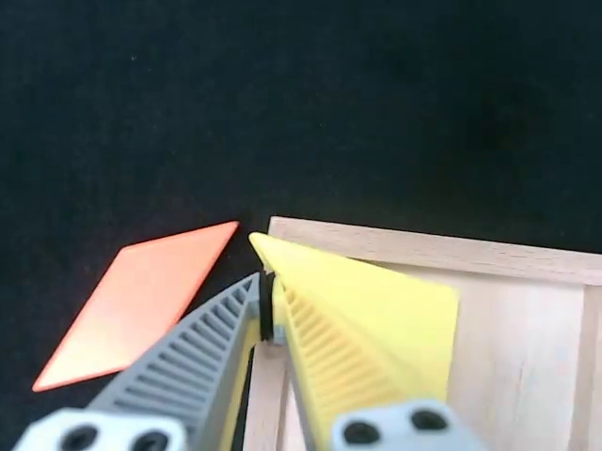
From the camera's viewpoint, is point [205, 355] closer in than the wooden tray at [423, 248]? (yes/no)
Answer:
Yes
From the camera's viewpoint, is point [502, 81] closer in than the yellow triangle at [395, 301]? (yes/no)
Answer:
No
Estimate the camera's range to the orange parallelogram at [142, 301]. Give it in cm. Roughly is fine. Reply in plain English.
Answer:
In camera coordinates, the orange parallelogram at [142, 301] has a depth of 13 cm.
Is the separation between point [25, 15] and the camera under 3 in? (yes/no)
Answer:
No
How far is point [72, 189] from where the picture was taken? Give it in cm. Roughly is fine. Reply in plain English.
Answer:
Measured from the camera, point [72, 189] is 13 cm away.
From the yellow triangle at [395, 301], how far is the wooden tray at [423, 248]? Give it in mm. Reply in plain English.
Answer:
The direct distance between the yellow triangle at [395, 301] and the wooden tray at [423, 248] works out to 27 mm.
